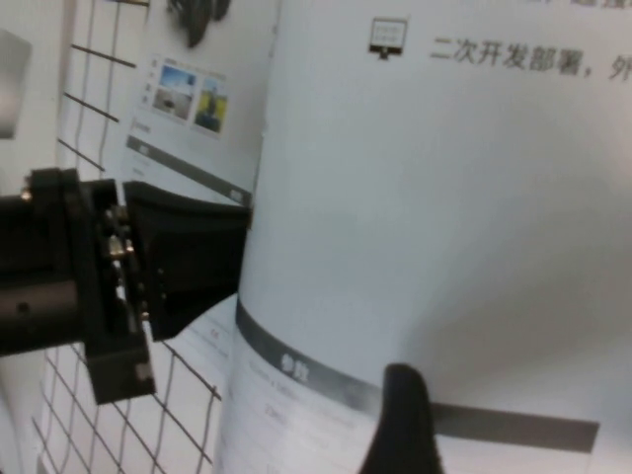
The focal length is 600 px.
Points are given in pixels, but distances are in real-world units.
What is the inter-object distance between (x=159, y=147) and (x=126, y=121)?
0.193 ft

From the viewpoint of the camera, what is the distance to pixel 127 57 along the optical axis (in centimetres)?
42.1

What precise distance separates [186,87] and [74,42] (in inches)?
8.26

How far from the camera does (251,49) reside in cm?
29.9

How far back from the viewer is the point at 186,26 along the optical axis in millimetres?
353

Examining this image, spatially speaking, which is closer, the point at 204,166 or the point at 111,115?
the point at 204,166

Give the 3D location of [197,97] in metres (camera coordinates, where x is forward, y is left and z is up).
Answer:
(0.342, 0.066, 0.087)

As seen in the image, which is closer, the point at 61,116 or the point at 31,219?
the point at 31,219

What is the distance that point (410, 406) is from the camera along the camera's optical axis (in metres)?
0.096

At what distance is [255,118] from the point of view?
0.298 metres

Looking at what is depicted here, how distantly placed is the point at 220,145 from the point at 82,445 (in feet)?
1.050

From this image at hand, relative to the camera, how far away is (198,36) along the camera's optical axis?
1.111ft

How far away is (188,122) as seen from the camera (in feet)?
1.146

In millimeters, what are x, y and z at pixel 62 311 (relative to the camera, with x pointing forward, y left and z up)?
(210, 88, -21)

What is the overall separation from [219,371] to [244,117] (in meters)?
0.142

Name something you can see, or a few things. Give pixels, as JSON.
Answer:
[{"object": "page", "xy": [444, 197]}]

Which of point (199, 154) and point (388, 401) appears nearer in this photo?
point (388, 401)

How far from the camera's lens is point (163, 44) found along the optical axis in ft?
1.238
